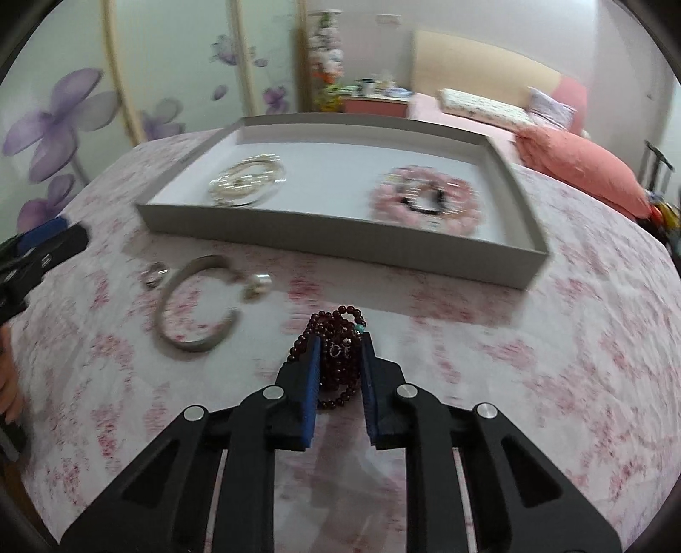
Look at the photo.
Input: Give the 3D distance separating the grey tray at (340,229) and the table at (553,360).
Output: 15.1 cm.
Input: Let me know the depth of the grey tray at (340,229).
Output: 14.3 cm.
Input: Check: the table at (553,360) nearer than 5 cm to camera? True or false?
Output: False.
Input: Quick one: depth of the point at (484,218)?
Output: 19.1 cm.
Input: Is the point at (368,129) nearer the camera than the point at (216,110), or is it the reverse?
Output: The point at (368,129).
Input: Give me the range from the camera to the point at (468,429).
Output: 6.1 cm.
